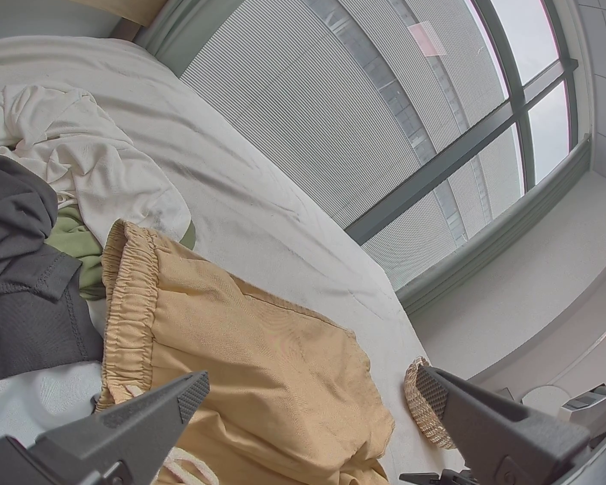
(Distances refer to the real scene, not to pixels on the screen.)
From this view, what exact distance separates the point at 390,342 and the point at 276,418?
62.7 centimetres

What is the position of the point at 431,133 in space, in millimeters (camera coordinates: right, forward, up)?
(793, 1201, 690)

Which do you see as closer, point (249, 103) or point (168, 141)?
point (168, 141)

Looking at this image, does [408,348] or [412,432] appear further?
[408,348]

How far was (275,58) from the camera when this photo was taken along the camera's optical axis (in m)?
0.868

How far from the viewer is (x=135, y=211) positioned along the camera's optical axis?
0.683 feet

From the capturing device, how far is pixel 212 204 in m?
0.379

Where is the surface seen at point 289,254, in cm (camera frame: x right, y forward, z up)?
(-2.9, 49.0, -2.7)

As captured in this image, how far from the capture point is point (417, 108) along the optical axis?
1102mm

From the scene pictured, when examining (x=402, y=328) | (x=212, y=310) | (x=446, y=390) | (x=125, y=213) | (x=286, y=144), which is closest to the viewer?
(x=446, y=390)

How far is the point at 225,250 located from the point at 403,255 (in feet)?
5.032

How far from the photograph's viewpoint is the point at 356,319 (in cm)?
54.9

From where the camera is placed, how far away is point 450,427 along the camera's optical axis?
56 mm

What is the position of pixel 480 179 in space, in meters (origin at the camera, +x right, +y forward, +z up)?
(1.276, 1.324, 0.481)

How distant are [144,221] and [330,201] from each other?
1219 millimetres

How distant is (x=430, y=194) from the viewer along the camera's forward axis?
4.365ft

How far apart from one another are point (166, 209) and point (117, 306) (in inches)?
6.41

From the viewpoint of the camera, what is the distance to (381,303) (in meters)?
0.874

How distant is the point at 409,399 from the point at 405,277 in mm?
1439

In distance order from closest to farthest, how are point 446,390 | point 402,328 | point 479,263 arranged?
point 446,390 → point 402,328 → point 479,263

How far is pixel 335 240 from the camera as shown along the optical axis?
97.2cm

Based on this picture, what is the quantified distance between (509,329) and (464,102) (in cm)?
176.0
